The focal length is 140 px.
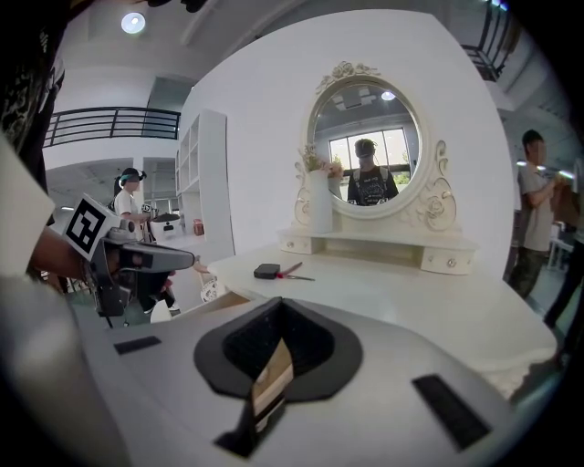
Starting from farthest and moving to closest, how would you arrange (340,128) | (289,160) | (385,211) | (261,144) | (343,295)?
(261,144) → (289,160) → (340,128) → (385,211) → (343,295)

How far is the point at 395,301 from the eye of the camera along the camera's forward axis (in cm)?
22.1

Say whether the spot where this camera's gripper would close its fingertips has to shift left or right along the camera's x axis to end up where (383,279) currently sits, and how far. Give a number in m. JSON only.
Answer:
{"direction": "right", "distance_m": 0.264}

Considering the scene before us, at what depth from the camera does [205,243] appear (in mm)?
1014

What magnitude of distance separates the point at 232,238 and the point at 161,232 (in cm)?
166.8

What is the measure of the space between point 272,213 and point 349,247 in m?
0.484

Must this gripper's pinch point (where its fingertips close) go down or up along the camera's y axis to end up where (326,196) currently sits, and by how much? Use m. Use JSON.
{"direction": "up", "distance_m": 0.194}

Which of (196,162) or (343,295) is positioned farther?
(196,162)

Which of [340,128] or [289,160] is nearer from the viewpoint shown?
[340,128]

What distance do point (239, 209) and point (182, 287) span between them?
76.1 cm

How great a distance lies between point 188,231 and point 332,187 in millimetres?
1656

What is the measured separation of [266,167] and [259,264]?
0.595 meters

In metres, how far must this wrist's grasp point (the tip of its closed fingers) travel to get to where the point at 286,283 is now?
0.255

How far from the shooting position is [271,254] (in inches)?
23.49

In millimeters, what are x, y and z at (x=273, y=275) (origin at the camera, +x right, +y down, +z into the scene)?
(-34, 113, 367)

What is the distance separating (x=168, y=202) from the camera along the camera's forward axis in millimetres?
2709

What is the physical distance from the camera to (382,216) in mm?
445

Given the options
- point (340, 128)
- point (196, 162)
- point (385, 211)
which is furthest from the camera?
point (196, 162)

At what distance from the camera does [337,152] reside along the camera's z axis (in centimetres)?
52.7

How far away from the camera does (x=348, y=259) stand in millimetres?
470

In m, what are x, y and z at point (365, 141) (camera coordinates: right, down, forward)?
(0.320, -0.370, 0.447)

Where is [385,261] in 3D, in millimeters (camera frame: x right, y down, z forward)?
(345, 96, 411)

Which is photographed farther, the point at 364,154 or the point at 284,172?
the point at 284,172

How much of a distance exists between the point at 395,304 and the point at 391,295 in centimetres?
3.2

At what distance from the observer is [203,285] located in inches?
37.21

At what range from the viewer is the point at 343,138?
49.5 centimetres

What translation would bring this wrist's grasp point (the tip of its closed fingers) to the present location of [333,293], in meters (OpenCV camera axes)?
(0.114, 0.081, 0.180)
